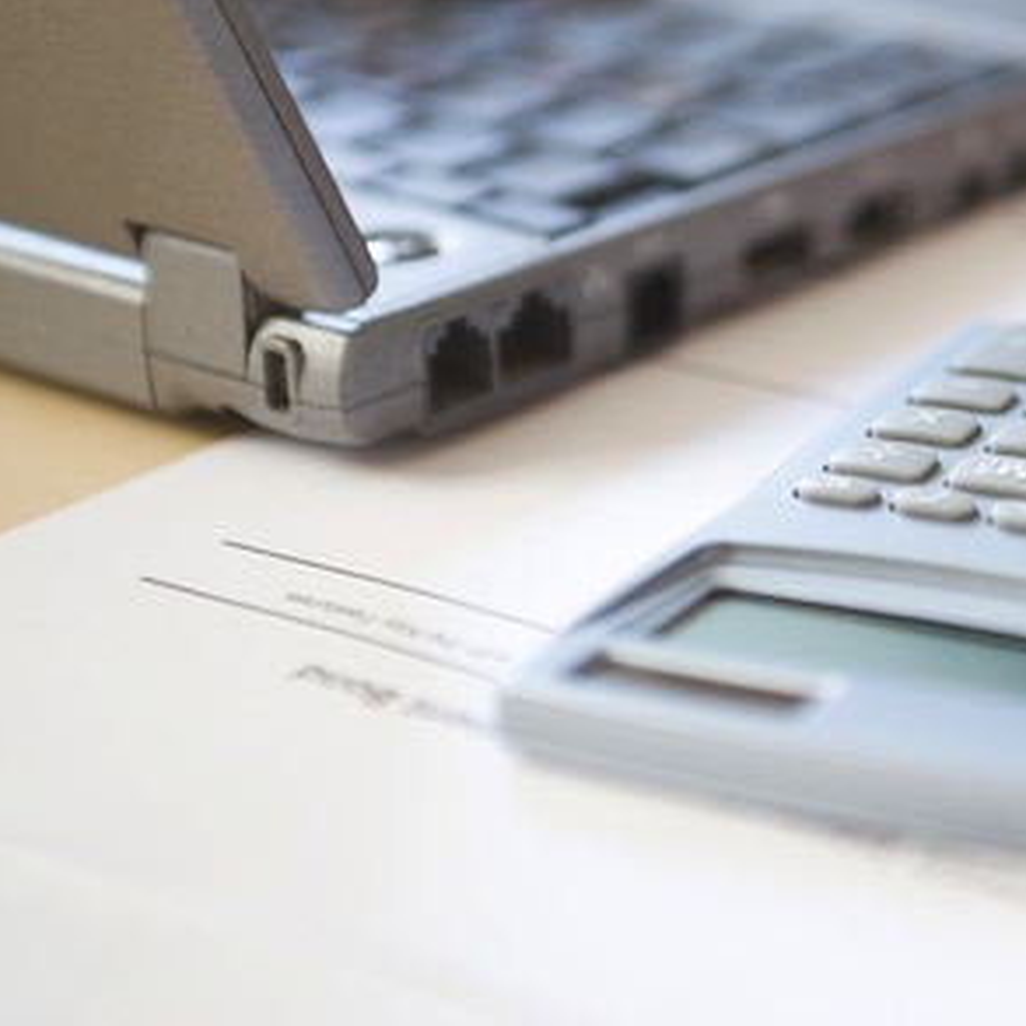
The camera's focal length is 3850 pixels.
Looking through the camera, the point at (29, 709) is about 44.2 cm away.
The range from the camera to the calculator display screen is 43.7 cm.
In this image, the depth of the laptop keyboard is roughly 59.3 cm.
